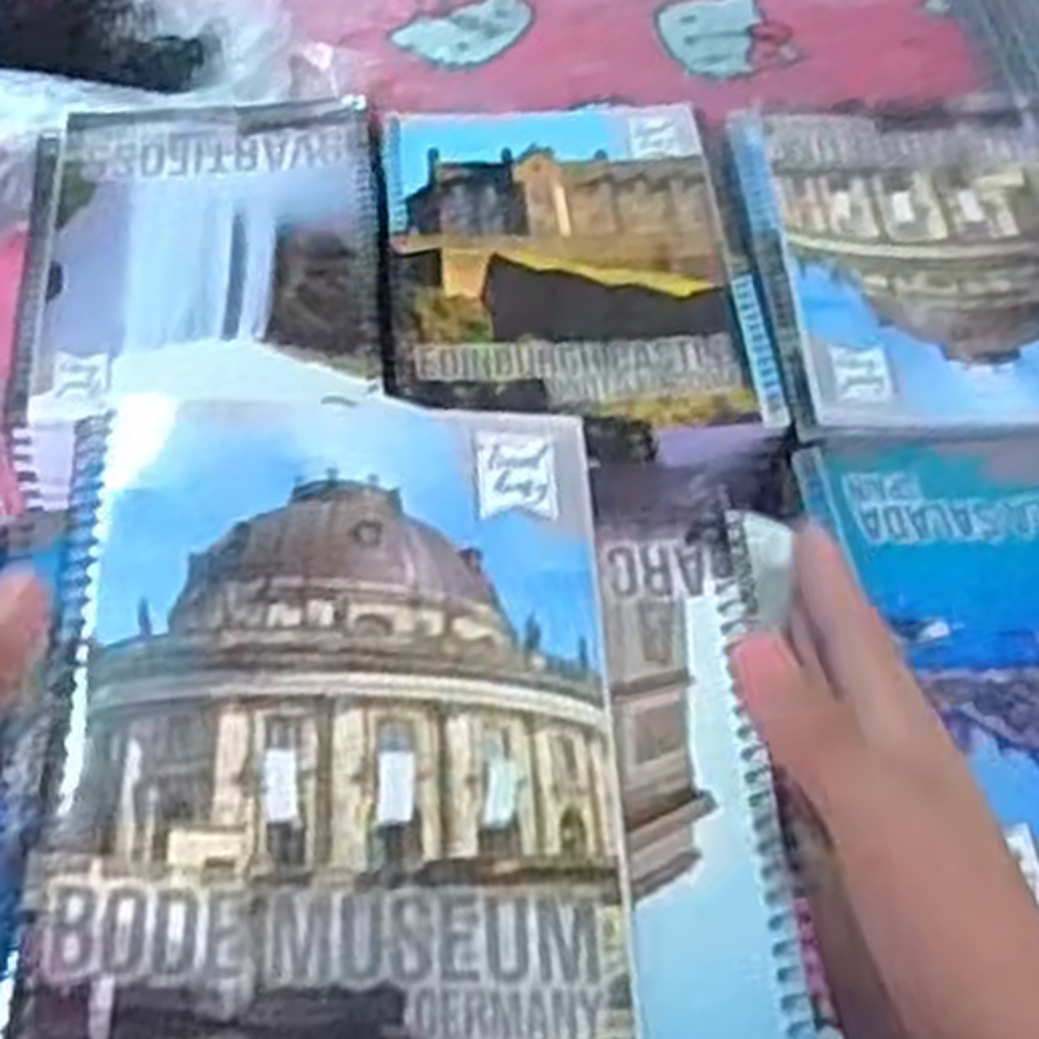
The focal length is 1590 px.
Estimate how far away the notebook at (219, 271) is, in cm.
71.1
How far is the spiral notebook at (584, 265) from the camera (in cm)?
69.6
